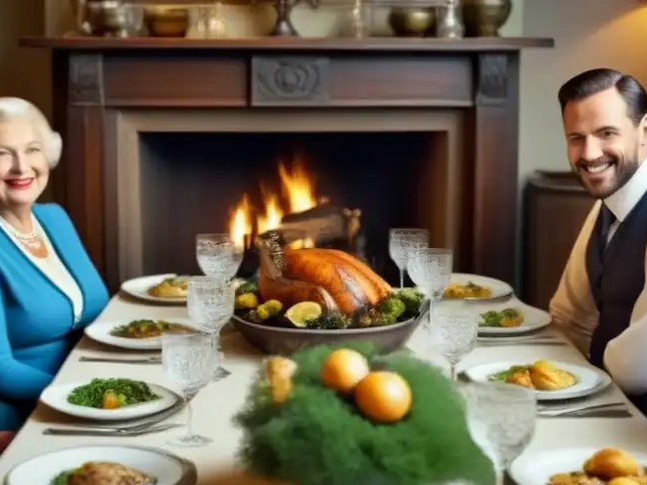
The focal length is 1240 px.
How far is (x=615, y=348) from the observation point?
2.25 m

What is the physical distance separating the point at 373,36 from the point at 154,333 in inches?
84.0

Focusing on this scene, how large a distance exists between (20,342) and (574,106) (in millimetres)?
1235

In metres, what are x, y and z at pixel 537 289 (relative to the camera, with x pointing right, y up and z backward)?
(0.80, -0.18, -4.62)

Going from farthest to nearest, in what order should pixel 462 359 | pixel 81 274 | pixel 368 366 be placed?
pixel 81 274 → pixel 462 359 → pixel 368 366

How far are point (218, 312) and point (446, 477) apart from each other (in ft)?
2.53

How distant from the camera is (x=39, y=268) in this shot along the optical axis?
2605 mm

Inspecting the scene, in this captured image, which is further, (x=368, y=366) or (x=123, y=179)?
(x=123, y=179)

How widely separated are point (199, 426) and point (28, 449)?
25 centimetres

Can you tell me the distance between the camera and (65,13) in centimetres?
429

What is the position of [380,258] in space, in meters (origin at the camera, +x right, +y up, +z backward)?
(0.21, -0.06, -4.63)

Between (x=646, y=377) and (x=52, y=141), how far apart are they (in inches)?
52.7

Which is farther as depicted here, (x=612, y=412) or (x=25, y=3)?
(x=25, y=3)

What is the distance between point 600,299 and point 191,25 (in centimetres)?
216

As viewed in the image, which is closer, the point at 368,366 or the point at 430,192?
the point at 368,366

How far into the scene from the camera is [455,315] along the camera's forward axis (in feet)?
6.27

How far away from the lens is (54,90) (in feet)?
13.8

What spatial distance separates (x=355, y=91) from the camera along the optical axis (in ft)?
13.9

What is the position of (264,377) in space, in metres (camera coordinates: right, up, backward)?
(-0.07, -0.16, -1.49)

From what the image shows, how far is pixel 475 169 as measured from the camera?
14.0 ft

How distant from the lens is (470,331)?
192cm

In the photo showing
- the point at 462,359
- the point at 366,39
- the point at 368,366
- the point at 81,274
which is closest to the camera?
the point at 368,366

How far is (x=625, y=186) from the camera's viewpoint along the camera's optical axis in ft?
8.17
